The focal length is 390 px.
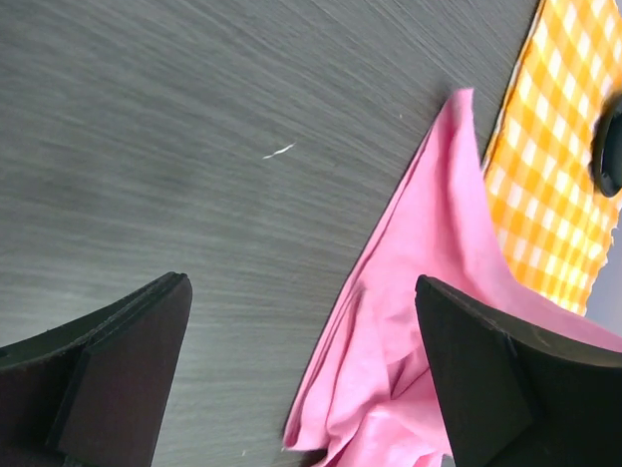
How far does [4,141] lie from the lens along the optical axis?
15.6cm

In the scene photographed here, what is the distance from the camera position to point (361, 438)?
0.313m

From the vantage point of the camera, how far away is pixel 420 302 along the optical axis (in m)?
0.143

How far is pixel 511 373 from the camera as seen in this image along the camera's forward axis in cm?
8.0

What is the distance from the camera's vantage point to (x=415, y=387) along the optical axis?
1.099ft

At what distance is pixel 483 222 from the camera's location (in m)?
0.354

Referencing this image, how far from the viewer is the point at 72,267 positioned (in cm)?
17.9

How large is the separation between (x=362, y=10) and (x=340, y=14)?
0.066 ft

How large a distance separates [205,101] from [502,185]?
0.318m

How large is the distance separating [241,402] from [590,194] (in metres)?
0.558

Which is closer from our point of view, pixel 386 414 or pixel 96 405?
pixel 96 405

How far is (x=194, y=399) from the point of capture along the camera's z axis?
0.232 m

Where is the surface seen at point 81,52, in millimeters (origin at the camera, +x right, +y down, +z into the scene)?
(-98, -77, 166)

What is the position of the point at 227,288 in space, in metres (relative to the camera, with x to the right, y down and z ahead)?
(-0.049, 0.033, 0.231)

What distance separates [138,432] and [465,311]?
9.3 centimetres

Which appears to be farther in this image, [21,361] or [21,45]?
[21,45]

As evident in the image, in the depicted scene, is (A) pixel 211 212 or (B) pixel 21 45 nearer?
(B) pixel 21 45

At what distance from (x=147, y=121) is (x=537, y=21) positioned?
38.9 centimetres

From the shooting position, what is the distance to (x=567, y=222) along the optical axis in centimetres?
52.1

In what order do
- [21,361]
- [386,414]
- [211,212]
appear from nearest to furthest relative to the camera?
[21,361] < [211,212] < [386,414]

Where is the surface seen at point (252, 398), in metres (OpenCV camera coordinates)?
(-0.039, 0.110, 0.259)

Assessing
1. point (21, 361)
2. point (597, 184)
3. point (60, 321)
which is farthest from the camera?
point (597, 184)

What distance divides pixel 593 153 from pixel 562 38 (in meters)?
0.192
